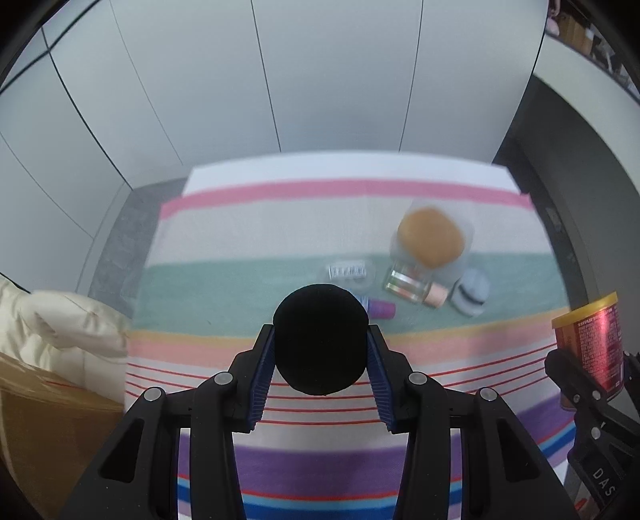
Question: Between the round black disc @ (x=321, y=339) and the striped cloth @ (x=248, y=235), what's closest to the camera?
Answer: It's the round black disc.

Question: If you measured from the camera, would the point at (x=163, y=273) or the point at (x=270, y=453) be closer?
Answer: I'd say the point at (x=270, y=453).

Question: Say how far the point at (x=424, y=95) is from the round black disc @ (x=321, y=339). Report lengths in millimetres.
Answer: Roughly 858 mm in a straight line.

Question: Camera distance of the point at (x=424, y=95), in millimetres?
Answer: About 607 mm.

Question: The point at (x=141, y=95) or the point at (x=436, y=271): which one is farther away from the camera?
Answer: The point at (x=141, y=95), it's more distant.

